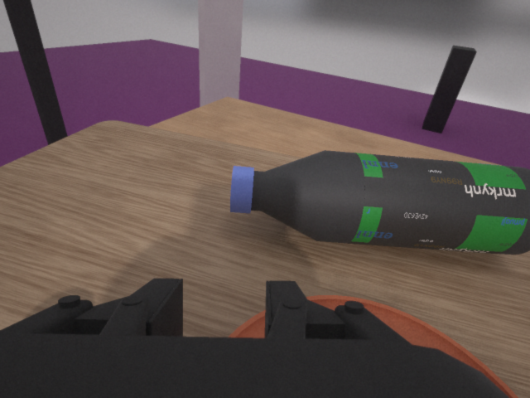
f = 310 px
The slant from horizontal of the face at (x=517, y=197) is 42 deg.
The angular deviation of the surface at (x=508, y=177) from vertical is 75 deg.
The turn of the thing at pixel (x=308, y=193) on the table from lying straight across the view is 0 deg.
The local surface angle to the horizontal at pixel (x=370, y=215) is 76 deg.
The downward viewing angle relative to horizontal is 33 deg.
